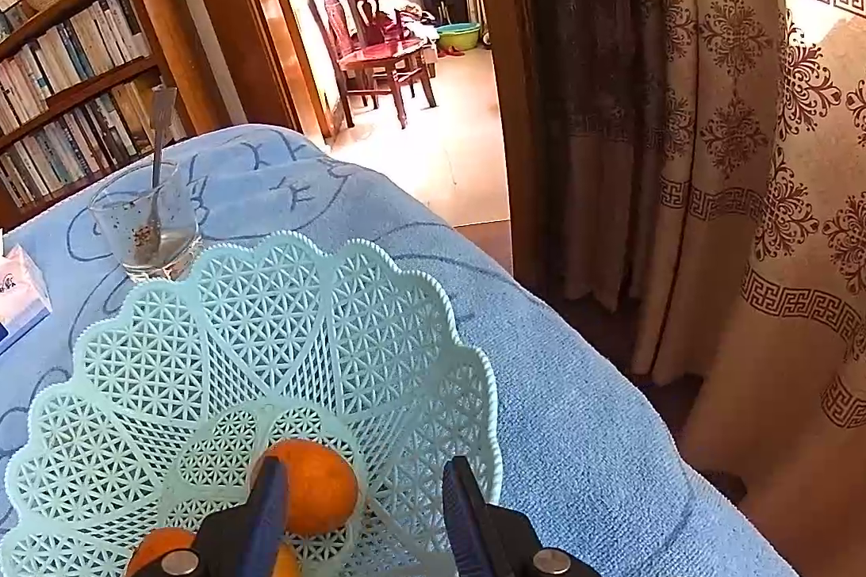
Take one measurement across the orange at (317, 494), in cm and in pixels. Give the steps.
Physical size ≈ 3.7 cm
Edge pixels: (298, 439), (330, 530)
Size in the image = √((330 - 298)² + (530 - 439)²) = 96 px
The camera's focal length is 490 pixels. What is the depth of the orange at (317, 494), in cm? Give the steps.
Distance from the camera = focal length · physical size / size in the image = 490 · 3.7 / 96 = 18.9 cm
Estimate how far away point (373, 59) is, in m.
2.396
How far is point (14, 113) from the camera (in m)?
1.067
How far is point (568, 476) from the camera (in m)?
0.159
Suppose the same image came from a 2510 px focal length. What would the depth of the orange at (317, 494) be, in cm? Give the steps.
Distance from the camera = focal length · physical size / size in the image = 2510 · 3.7 / 96 = 96.7 cm
